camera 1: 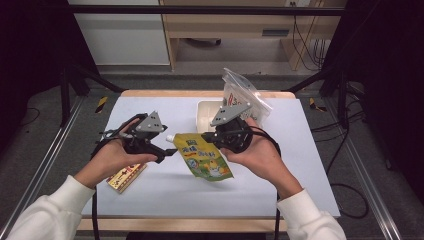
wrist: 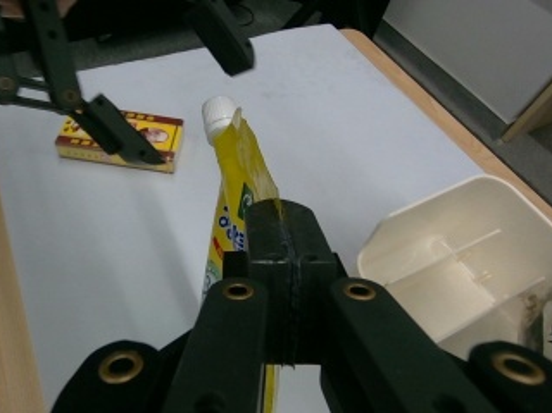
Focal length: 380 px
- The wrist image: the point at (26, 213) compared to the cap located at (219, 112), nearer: the cap located at (219, 112)
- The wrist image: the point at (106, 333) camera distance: 0.286 m
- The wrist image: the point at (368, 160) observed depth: 0.442 m
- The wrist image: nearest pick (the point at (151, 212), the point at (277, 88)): the point at (151, 212)
